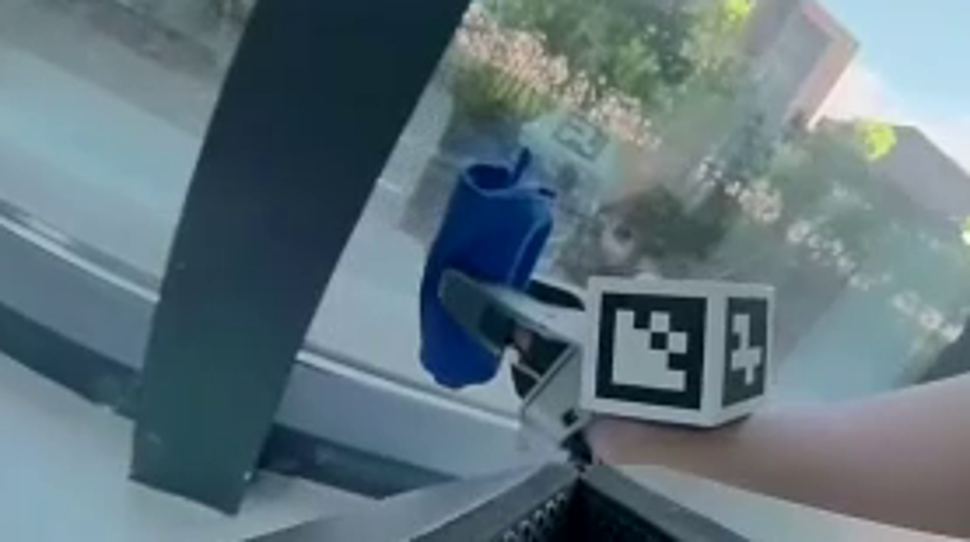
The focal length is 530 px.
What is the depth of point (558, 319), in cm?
28.2
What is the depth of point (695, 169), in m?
0.433
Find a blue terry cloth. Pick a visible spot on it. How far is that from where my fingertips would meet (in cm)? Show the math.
Where the fingertips would meet: pixel (599, 454), depth ≈ 11.0 cm
Blue terry cloth: pixel (495, 229), depth ≈ 31.3 cm
Forward = object depth - fingertip depth = 31.3 - 11.0 = 20.3 cm
Right of the fingertips ≈ -4.8 cm
Down from the fingertips ≈ -4.3 cm
Straight-line distance = √(forward² + right² + down²) = √(20.3² + (-4.8)² + (-4.3)²) = 21.3 cm
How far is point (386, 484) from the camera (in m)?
0.364
